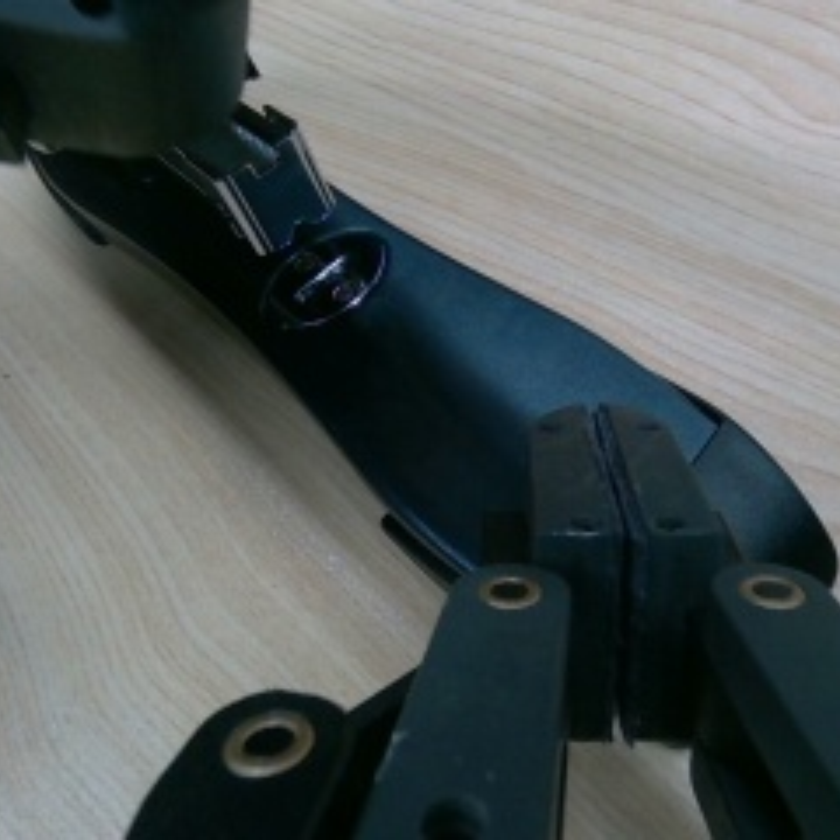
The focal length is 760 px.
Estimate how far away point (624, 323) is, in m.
0.15
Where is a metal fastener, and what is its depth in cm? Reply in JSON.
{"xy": [330, 285], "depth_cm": 15.2}
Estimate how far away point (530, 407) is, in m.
0.13
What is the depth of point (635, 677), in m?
0.07
